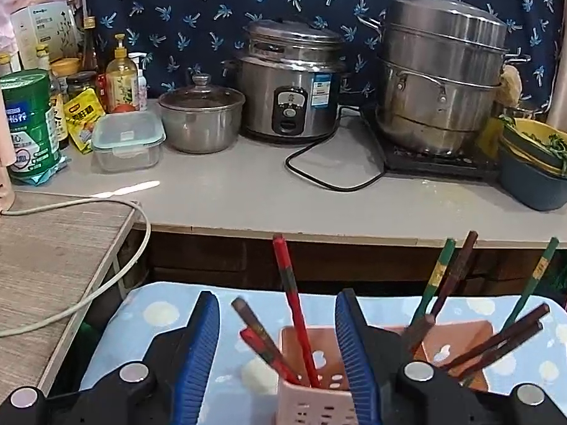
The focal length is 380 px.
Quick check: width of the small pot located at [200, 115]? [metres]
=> Approximately 0.175 metres.
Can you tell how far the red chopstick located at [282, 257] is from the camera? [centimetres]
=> Approximately 25.9 centimetres.
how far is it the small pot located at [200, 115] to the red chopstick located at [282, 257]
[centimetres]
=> Approximately 55.2 centimetres.
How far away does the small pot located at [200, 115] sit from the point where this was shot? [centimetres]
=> Approximately 74.5 centimetres.
